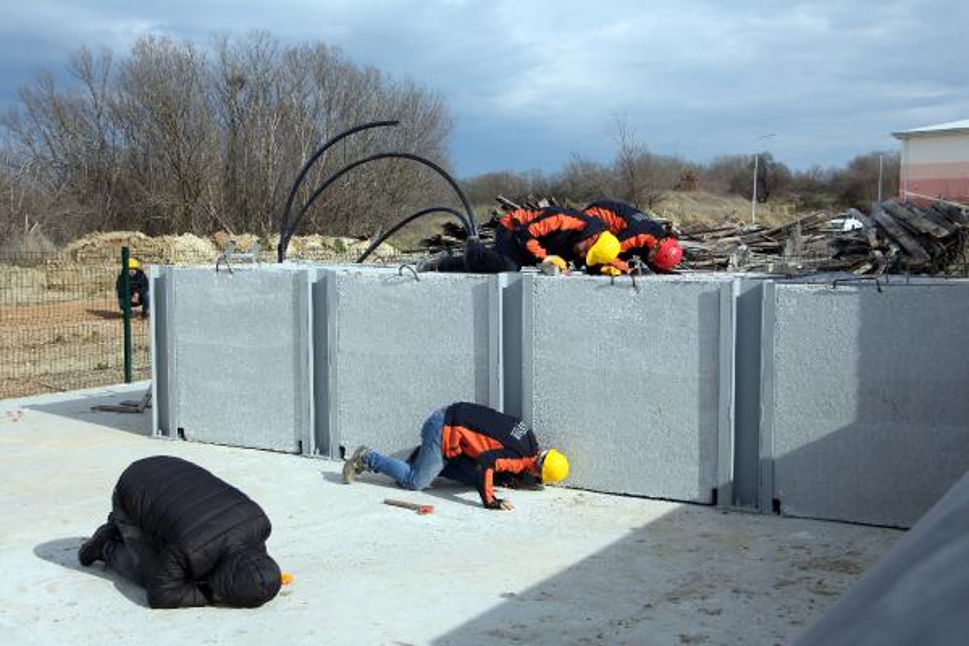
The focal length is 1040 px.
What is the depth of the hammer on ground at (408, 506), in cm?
776.4
